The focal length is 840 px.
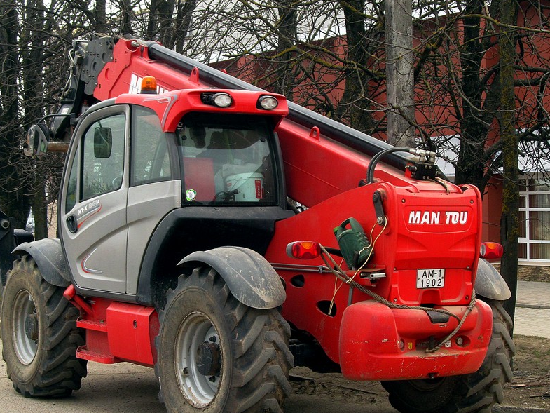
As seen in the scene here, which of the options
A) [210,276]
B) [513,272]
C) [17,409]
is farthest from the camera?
[513,272]

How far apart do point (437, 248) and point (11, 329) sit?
4.92m

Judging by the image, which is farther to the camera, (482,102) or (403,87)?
(482,102)

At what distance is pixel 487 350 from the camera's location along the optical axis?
21.4 ft

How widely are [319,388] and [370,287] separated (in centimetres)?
307

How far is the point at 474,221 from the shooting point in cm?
626

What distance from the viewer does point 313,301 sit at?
6.58 m

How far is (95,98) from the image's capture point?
9.31 meters

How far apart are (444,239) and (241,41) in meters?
6.89

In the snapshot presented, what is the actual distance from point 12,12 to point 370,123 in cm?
750

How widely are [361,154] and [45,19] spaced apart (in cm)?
957

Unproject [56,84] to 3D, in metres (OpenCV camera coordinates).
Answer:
(-3.73, -2.08, 14.27)

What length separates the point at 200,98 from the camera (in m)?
6.78

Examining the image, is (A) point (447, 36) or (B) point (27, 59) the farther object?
(B) point (27, 59)

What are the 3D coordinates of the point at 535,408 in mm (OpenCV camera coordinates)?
(2363, 1830, 7626)

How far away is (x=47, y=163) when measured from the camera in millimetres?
14173

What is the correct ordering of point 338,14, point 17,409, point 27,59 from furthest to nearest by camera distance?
1. point 27,59
2. point 338,14
3. point 17,409

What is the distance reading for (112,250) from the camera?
7570 mm

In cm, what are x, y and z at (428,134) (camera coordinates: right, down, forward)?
(174, -82, 952)

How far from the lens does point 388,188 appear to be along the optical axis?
592cm

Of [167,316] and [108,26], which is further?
[108,26]

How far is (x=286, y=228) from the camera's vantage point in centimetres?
691

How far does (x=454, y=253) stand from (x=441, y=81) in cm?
435
